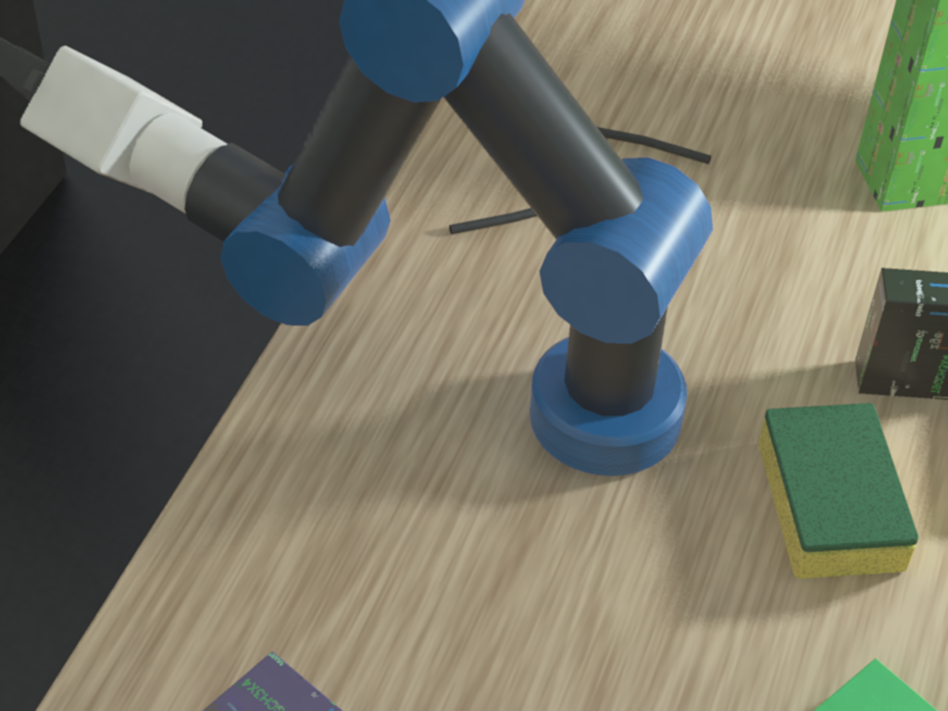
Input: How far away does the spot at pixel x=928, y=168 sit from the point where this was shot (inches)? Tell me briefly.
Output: Somewhere near 45.0 inches.
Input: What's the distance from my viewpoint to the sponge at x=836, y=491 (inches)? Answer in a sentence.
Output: The depth is 37.8 inches.
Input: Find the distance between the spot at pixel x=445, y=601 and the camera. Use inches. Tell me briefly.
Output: Roughly 37.0 inches from the viewpoint.
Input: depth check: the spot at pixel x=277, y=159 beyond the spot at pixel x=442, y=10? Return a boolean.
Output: true
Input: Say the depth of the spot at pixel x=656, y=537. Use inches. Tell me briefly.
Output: Maybe 38.4 inches.
